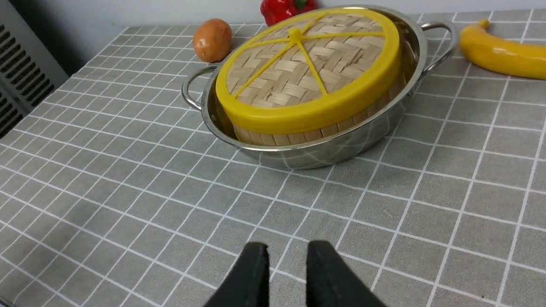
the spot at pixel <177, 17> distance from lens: 92.1 centimetres
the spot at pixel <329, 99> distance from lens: 43.7 centimetres
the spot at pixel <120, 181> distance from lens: 63.1 centimetres
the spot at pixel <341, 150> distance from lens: 46.6 centimetres
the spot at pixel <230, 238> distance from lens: 48.6 centimetres
